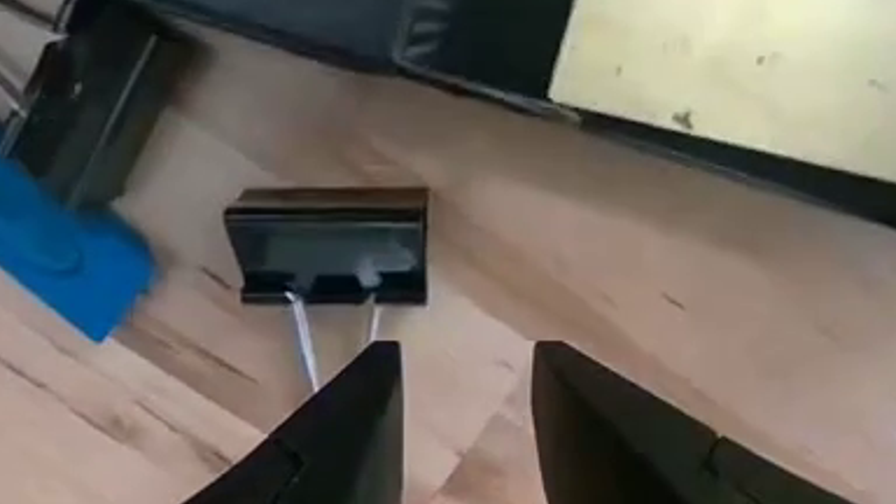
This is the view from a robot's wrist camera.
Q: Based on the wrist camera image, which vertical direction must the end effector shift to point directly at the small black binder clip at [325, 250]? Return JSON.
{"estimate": "up"}
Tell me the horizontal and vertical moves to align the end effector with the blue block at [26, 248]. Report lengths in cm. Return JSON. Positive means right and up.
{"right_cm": -7.7, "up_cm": 0.8}
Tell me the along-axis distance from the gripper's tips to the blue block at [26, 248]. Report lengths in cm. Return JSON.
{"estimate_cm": 2.8}
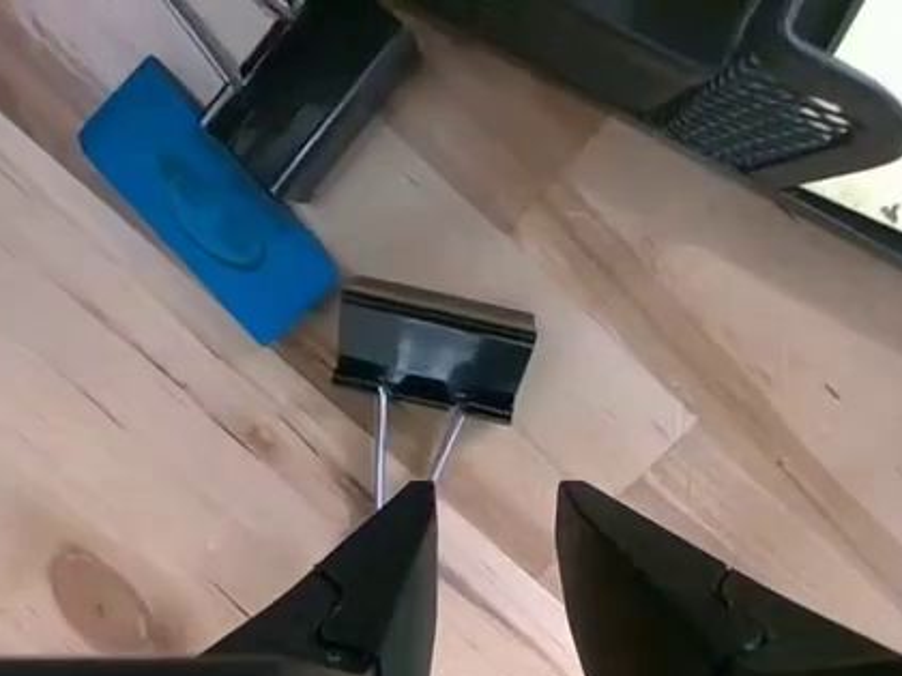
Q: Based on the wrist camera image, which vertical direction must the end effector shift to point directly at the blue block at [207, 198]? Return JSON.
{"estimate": "up"}
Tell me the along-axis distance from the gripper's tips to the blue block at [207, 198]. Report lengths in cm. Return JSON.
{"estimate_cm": 2.5}
